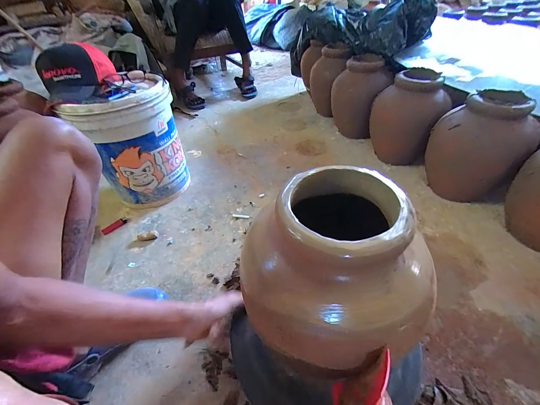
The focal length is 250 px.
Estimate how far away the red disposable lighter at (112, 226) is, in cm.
82.8
